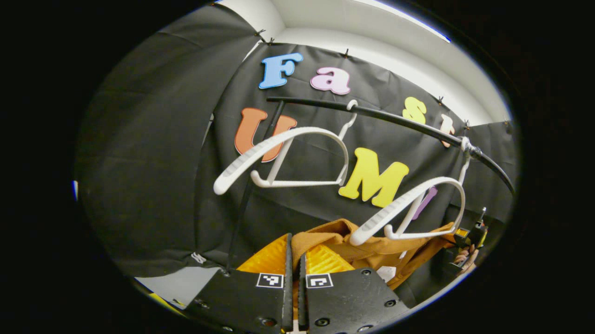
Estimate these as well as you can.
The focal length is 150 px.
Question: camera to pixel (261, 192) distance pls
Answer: ~0.677 metres

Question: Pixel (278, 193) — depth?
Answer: ~0.673 metres

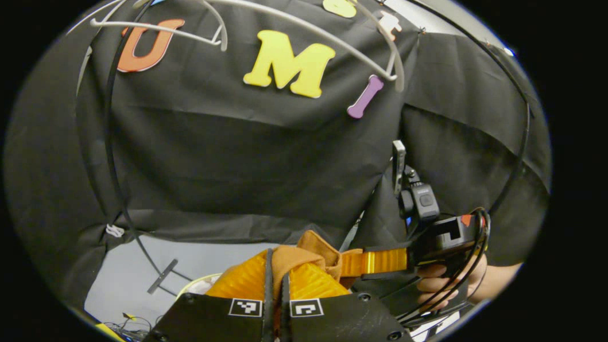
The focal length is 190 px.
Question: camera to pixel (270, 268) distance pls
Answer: ~0.101 metres

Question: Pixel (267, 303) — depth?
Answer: ~0.064 metres

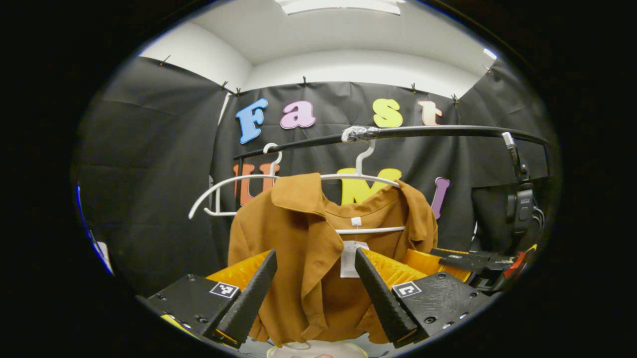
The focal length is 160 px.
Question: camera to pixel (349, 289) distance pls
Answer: ~0.222 metres

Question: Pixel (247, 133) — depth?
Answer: ~0.890 metres

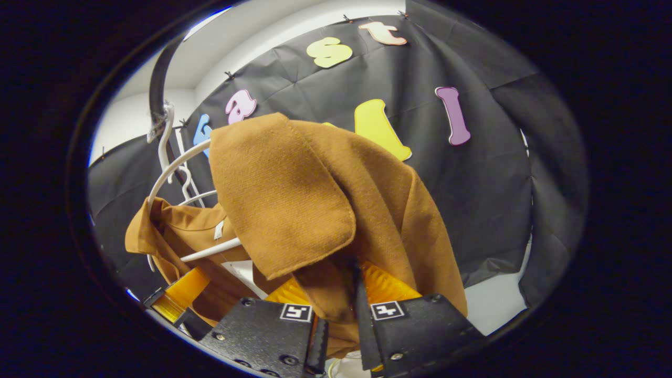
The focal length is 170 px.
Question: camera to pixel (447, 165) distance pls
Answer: ~0.620 metres

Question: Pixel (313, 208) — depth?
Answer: ~0.077 metres

